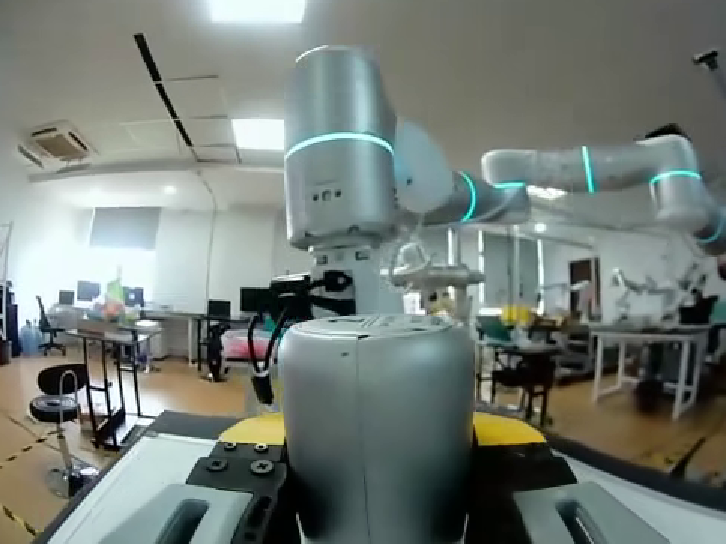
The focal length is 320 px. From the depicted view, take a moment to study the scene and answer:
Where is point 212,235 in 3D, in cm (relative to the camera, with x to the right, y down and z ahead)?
(-222.6, -54.7, 432.1)

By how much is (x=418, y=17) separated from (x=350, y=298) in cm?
200.8

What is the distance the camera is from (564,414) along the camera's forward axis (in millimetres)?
2224

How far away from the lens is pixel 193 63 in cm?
174.1

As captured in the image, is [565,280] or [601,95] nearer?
[601,95]

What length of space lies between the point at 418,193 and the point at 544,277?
4.983 meters

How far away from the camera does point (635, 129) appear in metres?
1.997

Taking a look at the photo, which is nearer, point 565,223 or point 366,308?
point 366,308

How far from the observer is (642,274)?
284.5 cm

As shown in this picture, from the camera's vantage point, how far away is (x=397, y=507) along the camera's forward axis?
0.201ft

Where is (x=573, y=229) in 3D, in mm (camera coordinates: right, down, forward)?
(3381, -718, 4311)

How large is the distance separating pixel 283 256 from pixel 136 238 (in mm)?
2416

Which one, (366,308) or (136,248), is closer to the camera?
(366,308)

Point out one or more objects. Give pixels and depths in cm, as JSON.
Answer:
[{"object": "probe", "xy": [381, 463], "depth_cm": 6.3}]

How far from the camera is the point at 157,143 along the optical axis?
2823mm

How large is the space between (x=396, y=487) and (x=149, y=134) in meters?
3.748

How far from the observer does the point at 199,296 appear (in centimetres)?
416.9

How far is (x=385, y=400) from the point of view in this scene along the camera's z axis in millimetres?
63
